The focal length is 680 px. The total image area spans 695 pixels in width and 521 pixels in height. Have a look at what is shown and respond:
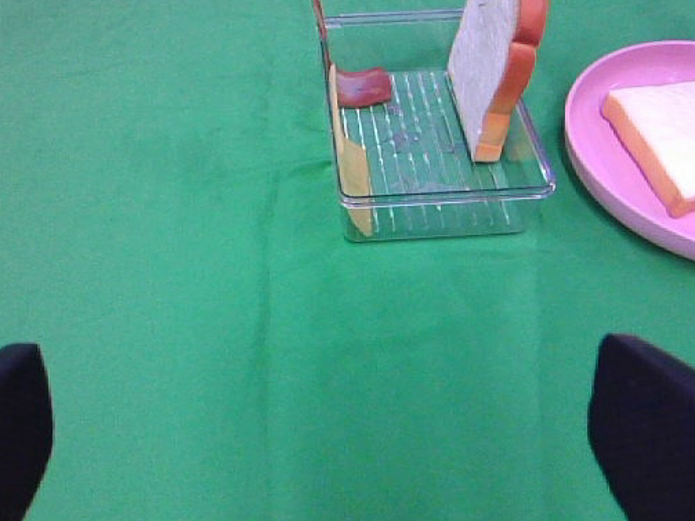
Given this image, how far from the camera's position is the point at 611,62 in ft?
1.71

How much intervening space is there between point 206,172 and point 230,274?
0.299 ft

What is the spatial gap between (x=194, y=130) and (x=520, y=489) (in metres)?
0.33

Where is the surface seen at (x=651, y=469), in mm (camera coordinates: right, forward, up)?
(46, 108, -31)

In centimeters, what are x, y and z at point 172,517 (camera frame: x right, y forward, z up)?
(-8.6, 34.5, -12.5)

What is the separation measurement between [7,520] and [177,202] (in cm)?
36.9

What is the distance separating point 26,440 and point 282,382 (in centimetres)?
27.9

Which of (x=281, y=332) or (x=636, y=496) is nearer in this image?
(x=636, y=496)

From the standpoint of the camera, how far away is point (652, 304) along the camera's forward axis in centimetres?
42.8

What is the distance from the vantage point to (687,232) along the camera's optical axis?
45.0cm

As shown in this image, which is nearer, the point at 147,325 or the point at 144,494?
the point at 144,494

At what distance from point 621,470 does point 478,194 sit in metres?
0.31

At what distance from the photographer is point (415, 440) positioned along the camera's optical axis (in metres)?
0.37

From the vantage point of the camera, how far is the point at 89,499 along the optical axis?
34.7 centimetres

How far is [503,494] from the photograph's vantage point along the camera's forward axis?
35.8 cm

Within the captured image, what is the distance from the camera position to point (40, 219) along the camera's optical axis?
0.45 m

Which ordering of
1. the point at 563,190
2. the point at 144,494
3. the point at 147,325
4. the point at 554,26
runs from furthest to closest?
the point at 554,26
the point at 563,190
the point at 147,325
the point at 144,494

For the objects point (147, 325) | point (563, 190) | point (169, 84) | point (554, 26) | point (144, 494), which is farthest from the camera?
point (554, 26)

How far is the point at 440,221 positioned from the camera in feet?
1.45

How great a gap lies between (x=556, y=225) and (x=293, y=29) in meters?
0.28

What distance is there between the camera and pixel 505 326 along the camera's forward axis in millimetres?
415

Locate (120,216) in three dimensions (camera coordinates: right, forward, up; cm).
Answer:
(-15.2, 45.3, 3.0)
